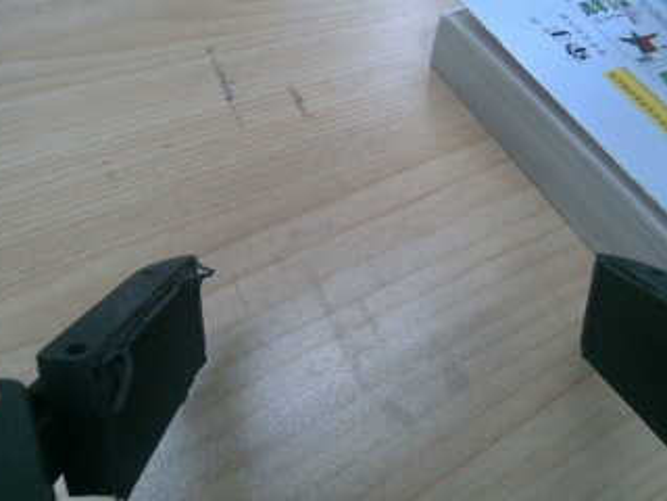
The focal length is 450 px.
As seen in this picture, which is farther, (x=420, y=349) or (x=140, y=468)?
(x=420, y=349)

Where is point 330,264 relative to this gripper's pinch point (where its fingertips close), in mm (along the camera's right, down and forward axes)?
(-13, -4, 12)

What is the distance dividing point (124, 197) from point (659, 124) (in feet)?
0.500

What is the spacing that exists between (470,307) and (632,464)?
5.0 cm

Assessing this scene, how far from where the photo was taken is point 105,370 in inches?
2.50

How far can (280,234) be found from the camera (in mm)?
130

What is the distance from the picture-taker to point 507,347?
0.114m

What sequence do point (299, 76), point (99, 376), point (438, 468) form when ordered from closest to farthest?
point (99, 376) < point (438, 468) < point (299, 76)

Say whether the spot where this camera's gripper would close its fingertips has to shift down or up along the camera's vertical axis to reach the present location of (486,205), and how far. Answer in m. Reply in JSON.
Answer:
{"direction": "up", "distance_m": 0.021}

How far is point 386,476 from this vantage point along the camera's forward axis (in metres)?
0.100

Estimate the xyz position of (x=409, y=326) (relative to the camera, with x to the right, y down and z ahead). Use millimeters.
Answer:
(20, 20, 117)

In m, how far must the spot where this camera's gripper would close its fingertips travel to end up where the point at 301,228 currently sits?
0.031

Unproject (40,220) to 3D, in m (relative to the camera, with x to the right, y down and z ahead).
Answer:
(-0.084, -0.009, 0.132)

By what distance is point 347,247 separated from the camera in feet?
0.419

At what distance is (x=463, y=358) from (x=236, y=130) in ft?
0.323

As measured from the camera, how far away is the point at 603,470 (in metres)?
0.101

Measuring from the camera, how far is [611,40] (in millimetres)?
137

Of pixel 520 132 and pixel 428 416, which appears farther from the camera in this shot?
pixel 520 132

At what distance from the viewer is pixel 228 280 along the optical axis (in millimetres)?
123

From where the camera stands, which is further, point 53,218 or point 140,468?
point 53,218

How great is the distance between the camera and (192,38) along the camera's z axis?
16.9 cm

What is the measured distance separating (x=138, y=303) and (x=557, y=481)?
0.096m

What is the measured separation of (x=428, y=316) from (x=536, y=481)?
44 millimetres

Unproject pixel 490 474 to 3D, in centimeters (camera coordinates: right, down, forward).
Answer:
(3.5, 5.0, 10.0)

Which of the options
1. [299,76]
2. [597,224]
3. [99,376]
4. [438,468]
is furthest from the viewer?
[299,76]

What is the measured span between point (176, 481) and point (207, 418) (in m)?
0.014

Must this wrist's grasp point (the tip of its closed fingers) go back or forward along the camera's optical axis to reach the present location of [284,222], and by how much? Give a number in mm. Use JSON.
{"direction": "forward", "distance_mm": 18}
